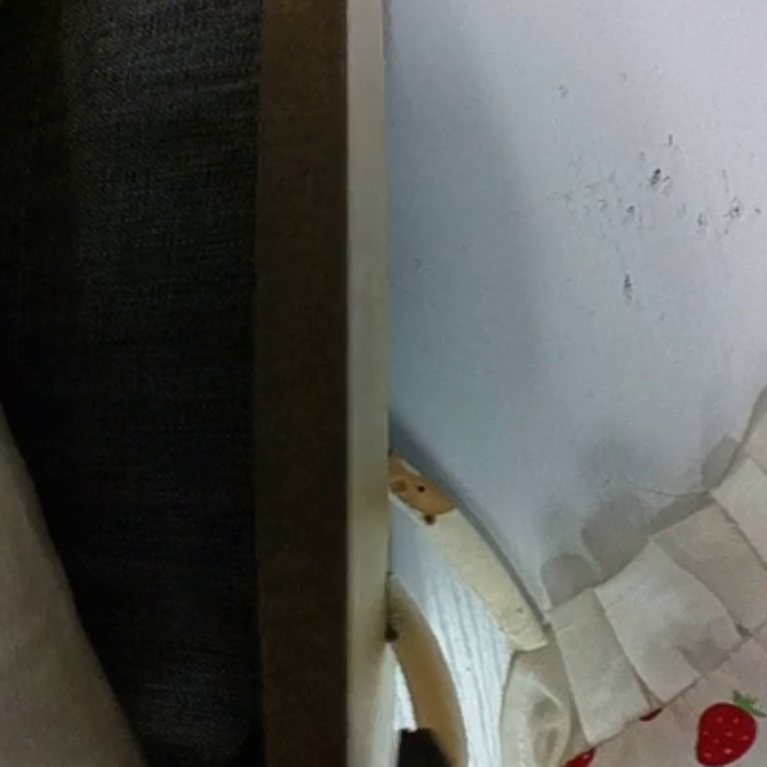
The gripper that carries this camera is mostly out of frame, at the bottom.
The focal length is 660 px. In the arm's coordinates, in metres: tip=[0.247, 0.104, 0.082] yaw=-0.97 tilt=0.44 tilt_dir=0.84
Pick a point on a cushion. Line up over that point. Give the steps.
Cushion: pixel (739, 708)
Where the gripper would land: (378, 598)
Offset right in the picture ≈ 0.094 m
Offset up in the picture ≈ -0.023 m
Picture right, in the arm's axes = (cos(yaw), sin(yaw)) = (cos(-0.97), sin(-0.97)) = (0.565, -0.825)
Picture up, in the arm's axes = (-sin(yaw), cos(yaw)) = (0.825, 0.565)
Move = offset right × picture right + offset up × picture up = 0.094 × (0.565, -0.825) + (-0.023) × (0.825, 0.565) = (0.034, -0.091) m
New position = tip + move = (0.247, 0.104) + (0.034, -0.091) = (0.281, 0.013) m
Distance to move = √(0.034² + (-0.091)²) = 0.097 m
Lined up before the move (within 0.02 m)? 0.097 ≥ 0.02, so no
